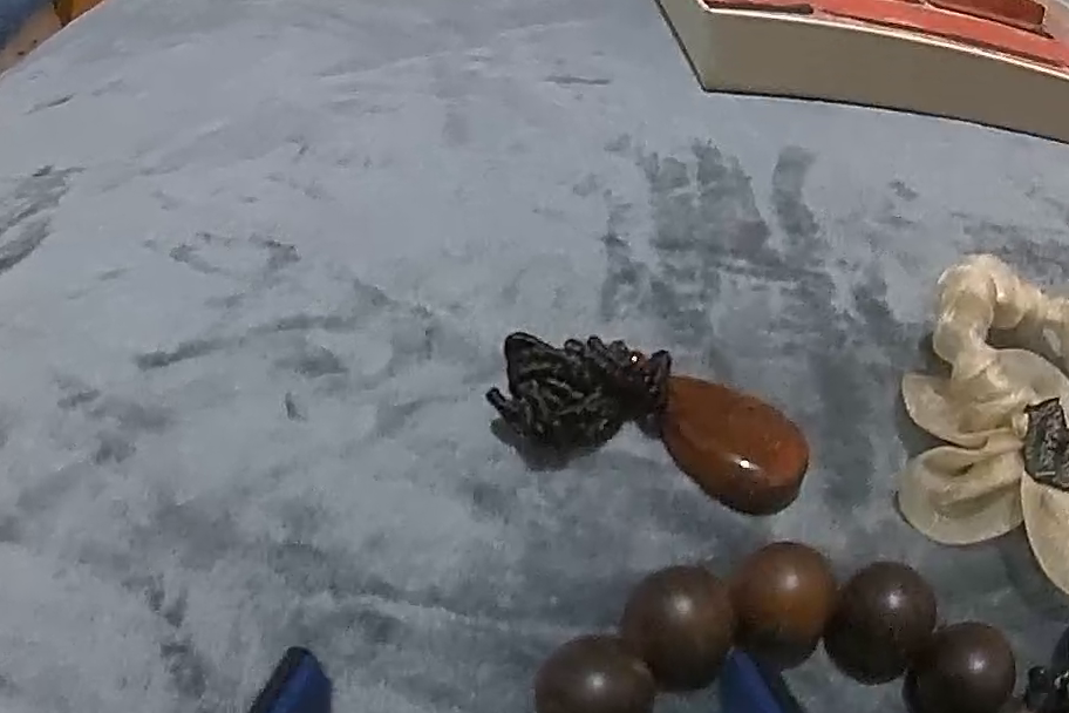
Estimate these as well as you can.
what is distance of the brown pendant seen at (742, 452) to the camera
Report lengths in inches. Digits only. 5.5
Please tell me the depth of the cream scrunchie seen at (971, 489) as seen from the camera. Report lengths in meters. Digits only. 0.126
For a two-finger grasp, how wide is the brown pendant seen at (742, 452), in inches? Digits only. 1.2
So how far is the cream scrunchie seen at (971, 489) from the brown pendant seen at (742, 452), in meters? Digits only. 0.049
